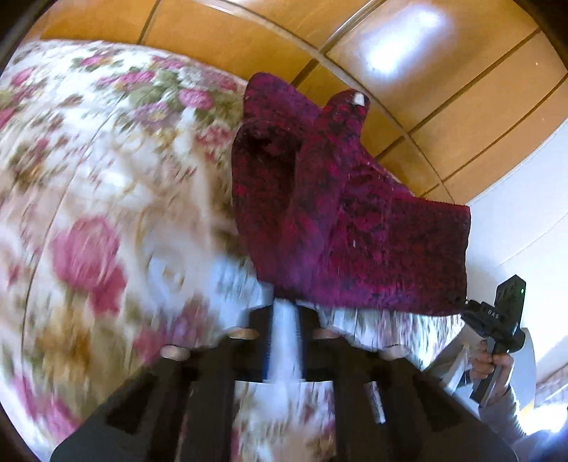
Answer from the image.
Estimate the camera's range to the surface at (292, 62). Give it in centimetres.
roughly 38.9 centimetres

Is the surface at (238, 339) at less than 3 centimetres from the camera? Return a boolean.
false

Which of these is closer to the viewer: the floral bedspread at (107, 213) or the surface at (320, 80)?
the floral bedspread at (107, 213)

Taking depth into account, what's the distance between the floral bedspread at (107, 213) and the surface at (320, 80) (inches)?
roughly 20.8 inches

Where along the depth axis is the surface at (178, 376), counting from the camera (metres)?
roughly 0.056 metres

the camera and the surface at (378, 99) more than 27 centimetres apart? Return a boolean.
true

